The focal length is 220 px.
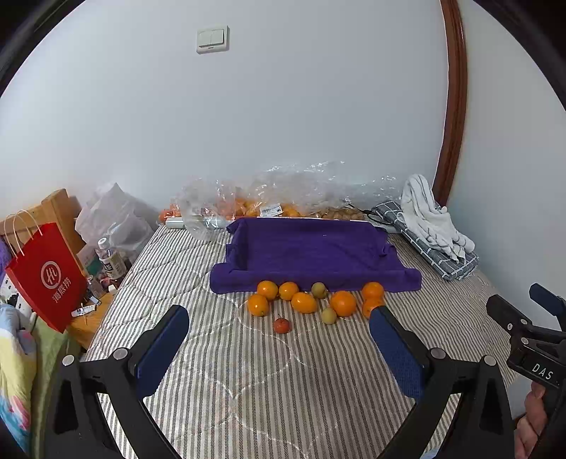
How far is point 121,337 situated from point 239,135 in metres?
0.558

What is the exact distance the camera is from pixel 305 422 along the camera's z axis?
0.607 feet

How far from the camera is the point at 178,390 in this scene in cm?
20.5

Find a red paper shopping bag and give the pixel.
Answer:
(48, 278)

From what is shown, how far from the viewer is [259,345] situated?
0.279m

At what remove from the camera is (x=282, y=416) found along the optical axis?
0.193 meters

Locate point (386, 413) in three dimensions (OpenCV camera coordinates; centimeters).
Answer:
(13.0, 20.8, 18.4)

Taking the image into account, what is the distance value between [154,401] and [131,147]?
0.679 m

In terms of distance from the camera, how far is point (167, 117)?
0.484 m

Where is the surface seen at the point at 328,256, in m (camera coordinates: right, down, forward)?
(0.103, 0.024, 0.458)

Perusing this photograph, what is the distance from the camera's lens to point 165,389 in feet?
0.665

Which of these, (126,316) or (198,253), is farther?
(198,253)

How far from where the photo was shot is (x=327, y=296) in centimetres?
36.5

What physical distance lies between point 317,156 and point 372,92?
276 mm

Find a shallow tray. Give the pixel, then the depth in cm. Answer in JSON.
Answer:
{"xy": [311, 254], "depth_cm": 46.1}

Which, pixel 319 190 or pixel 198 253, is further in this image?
pixel 319 190

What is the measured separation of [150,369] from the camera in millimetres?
63

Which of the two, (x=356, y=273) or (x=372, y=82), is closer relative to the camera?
(x=356, y=273)

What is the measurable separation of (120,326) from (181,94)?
1.911 feet
